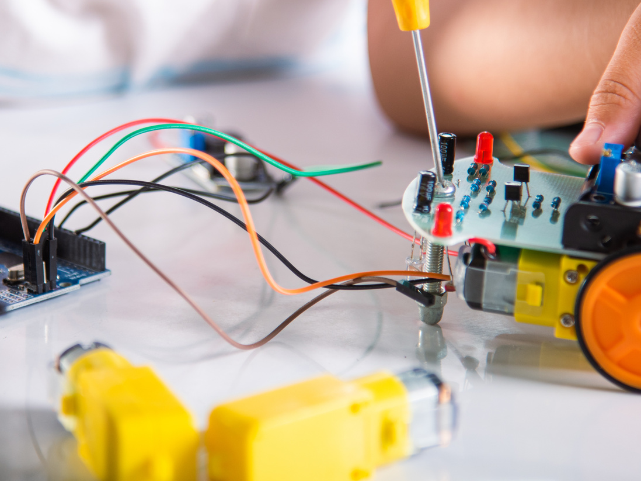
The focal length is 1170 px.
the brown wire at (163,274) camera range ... 0.312m
